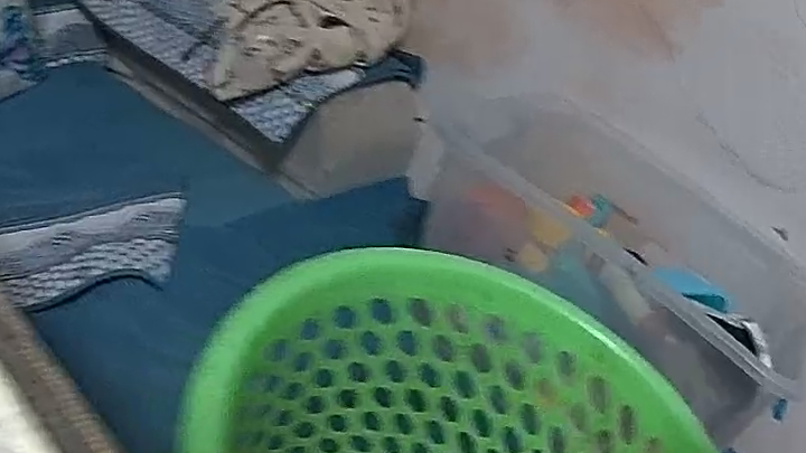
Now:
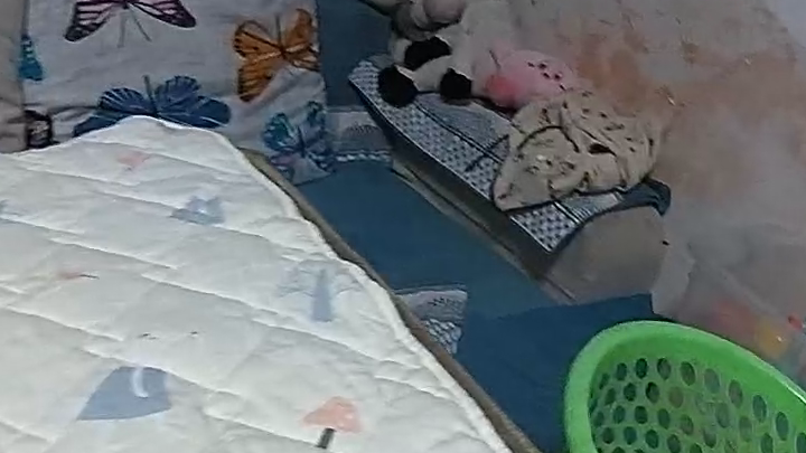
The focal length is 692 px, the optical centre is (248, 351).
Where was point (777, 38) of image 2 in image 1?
out of view
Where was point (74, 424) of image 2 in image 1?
out of view
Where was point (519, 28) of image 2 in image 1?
out of view
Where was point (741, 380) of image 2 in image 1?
[501, 313]
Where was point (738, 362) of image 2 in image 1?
[493, 290]
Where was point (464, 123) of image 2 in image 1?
[179, 9]
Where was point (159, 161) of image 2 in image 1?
out of view
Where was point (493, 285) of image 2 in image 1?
[219, 186]
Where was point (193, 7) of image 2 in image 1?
out of view
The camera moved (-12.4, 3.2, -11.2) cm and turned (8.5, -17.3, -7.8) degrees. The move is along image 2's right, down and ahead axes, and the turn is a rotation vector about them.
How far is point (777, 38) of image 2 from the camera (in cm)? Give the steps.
Same point in image 1: out of view, so can't triangulate
Estimated depth ≈ 71.4 cm
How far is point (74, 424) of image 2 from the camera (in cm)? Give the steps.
Same point in image 1: out of view, so can't triangulate
Estimated depth ≈ 30.7 cm
